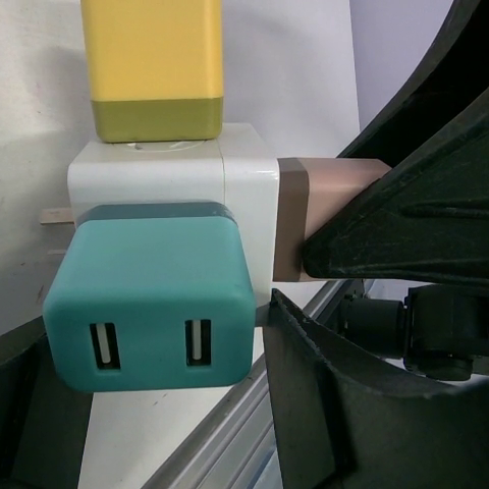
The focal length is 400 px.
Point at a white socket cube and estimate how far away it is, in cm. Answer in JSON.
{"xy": [172, 173], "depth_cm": 11.2}
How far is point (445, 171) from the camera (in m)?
0.11
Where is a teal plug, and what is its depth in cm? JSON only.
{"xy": [149, 301], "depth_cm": 8.1}
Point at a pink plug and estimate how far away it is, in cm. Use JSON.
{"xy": [331, 189], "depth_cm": 12.7}
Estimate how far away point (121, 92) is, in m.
0.12
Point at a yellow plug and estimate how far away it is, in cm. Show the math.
Pixel: (153, 66)
Opposite edges: (89, 71), (221, 68)
Size in the image = sqrt((221 - 89)^2 + (71 - 68)^2) = 132 px
Actual size ≈ 4.0 cm
Distance = focal length * actual size / size in the image = 400 * 4.0 / 132 = 12.1 cm
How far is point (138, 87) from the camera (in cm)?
12.1
